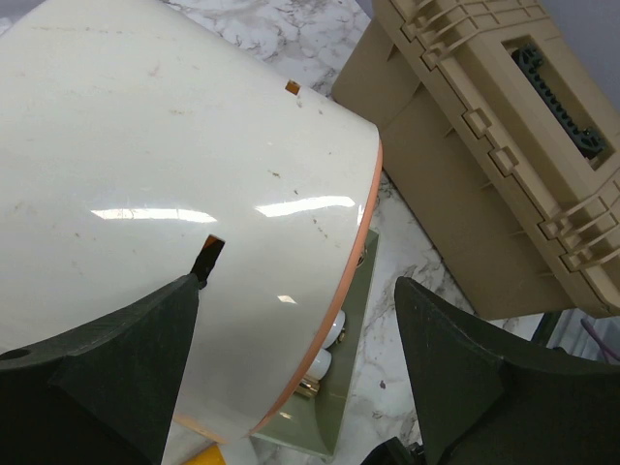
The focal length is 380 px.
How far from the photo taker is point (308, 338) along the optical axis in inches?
6.64

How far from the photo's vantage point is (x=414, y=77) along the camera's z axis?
451 millimetres

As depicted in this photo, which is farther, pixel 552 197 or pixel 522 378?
pixel 552 197

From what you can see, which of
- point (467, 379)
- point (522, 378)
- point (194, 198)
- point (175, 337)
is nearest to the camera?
point (522, 378)

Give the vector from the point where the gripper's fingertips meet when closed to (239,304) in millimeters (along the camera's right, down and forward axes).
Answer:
(-24, 9, 9)

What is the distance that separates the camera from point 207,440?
0.34 m

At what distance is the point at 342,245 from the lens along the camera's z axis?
6.77 inches

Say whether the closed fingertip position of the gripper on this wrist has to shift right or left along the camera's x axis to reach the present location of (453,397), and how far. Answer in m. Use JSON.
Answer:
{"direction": "right", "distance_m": 0.040}

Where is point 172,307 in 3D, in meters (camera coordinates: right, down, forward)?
(-0.045, 0.023, 0.121)

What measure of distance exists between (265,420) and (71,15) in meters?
0.20

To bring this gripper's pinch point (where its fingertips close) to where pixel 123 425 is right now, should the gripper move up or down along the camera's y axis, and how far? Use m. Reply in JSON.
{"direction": "down", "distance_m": 0.026}

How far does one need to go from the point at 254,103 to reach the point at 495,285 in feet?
1.40

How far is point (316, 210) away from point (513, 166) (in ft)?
1.01

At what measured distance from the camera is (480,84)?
39.7cm

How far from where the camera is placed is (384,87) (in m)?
0.49

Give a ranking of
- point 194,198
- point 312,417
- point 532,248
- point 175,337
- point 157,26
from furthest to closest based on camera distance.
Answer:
point 532,248, point 312,417, point 157,26, point 194,198, point 175,337

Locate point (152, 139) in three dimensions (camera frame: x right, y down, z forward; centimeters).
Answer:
(-6.6, -4.0, 15.5)

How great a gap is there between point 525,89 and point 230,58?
1.092ft

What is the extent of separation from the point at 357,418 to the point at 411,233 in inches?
10.22

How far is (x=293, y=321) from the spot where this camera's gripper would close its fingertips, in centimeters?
2.4

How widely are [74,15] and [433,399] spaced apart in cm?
20.5

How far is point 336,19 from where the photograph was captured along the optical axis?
0.66 metres

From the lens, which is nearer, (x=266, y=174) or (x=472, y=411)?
(x=472, y=411)

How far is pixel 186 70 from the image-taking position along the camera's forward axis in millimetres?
175

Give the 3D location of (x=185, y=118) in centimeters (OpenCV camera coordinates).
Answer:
(-5.5, -5.1, 16.3)

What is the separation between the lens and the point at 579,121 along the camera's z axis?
1.444 ft
